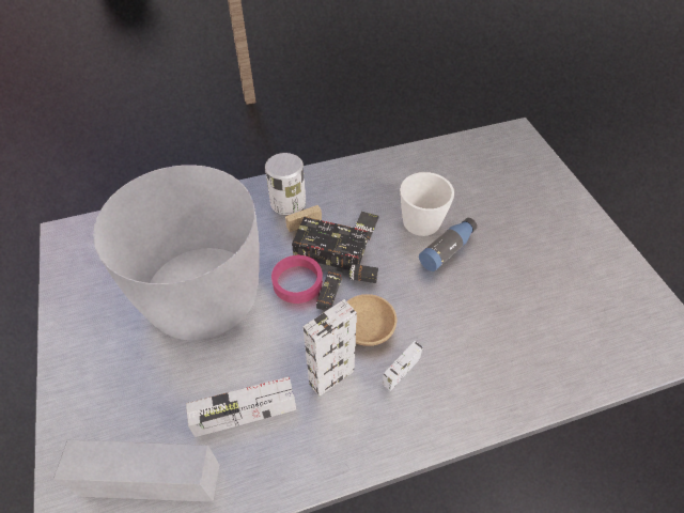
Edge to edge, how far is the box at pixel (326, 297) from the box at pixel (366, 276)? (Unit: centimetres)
1.4
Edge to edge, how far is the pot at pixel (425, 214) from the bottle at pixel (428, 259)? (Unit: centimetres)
1.9
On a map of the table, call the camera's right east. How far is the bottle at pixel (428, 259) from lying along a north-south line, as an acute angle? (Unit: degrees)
45
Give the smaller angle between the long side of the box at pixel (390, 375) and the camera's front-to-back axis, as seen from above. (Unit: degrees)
42
